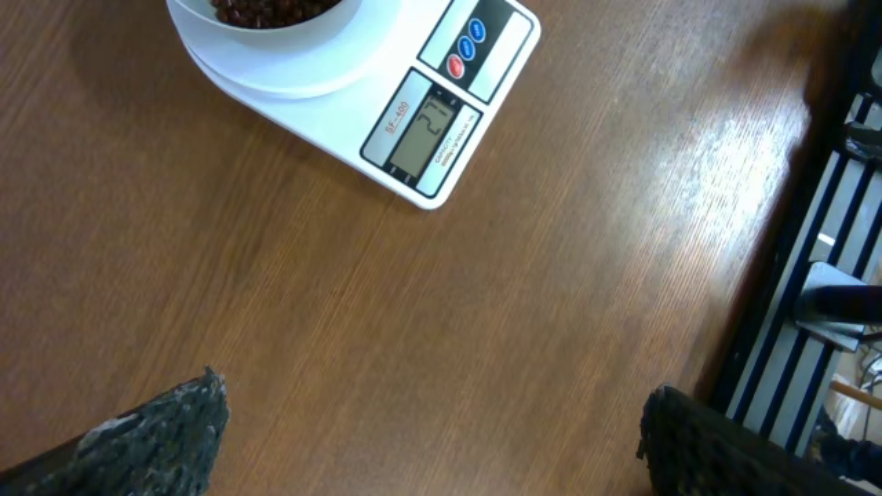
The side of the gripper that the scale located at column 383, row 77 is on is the left.
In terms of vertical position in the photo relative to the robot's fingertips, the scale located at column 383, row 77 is further up.
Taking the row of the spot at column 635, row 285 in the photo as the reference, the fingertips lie below it.
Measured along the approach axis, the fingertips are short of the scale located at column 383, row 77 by 23.0 centimetres.
